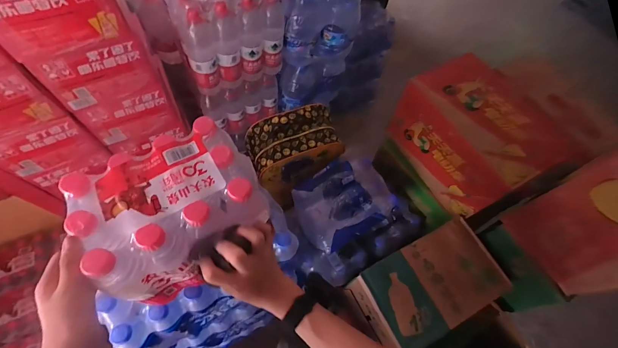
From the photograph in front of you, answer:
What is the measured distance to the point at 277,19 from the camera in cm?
100.7

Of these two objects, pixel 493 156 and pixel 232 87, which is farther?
pixel 232 87

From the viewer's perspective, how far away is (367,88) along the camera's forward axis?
1.724 meters

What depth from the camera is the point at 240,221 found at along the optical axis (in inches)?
16.99

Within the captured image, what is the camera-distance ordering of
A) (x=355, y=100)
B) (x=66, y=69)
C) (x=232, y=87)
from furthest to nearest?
(x=355, y=100), (x=232, y=87), (x=66, y=69)

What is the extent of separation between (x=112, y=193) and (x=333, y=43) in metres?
1.007

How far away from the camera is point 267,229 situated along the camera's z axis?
0.434 meters

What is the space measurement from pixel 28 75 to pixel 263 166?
628 mm

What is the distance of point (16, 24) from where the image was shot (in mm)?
650

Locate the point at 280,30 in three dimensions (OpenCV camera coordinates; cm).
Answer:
(-9.9, -50.0, 104.2)

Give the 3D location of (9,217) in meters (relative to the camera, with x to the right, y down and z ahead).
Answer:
(-1.131, 0.162, 1.125)

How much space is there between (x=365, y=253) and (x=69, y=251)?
2.205ft

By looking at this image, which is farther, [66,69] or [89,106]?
[89,106]

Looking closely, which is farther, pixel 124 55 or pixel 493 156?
pixel 124 55

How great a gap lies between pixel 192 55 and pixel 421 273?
92.4cm

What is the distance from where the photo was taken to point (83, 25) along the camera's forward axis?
71.4 cm

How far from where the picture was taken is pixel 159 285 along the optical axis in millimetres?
444

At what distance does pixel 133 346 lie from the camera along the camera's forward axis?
1.754ft

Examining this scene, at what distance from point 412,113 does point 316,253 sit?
0.447m

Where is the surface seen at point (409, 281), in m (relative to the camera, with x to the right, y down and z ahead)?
(0.229, 0.245, 0.678)

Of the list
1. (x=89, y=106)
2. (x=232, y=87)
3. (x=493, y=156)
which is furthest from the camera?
(x=232, y=87)

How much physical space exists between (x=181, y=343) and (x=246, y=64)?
0.881 m

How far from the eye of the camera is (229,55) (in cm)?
100.9
